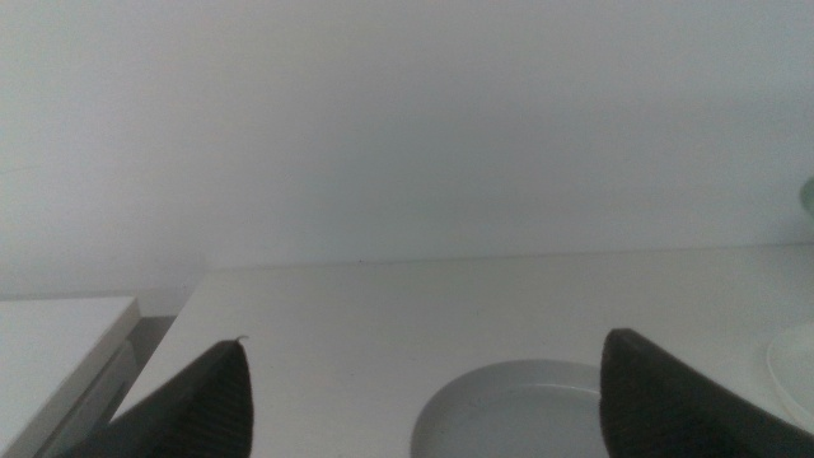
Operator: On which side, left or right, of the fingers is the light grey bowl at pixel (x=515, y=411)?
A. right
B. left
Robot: A
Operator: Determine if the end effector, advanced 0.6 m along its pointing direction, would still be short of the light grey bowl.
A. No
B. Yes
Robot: A
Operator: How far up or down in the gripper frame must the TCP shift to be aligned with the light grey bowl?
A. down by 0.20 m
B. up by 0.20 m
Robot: A
